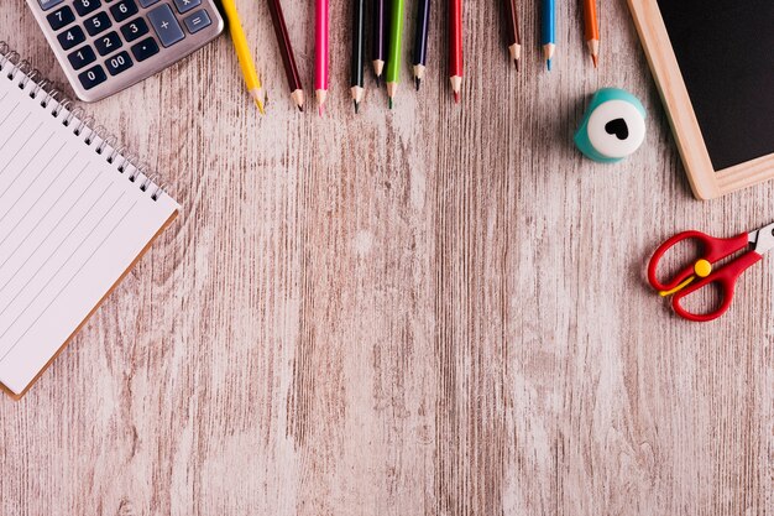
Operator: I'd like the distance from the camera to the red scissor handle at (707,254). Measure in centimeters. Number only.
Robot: 58.9
